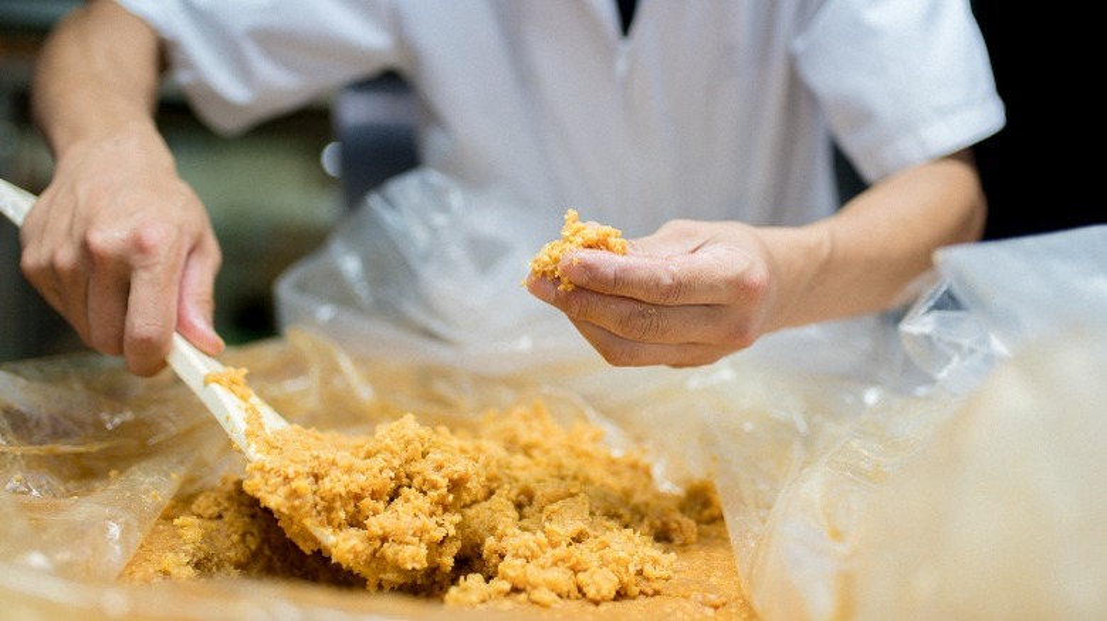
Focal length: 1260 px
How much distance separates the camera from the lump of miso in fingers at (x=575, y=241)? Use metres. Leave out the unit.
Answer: 0.541
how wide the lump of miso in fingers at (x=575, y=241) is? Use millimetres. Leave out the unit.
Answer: 40
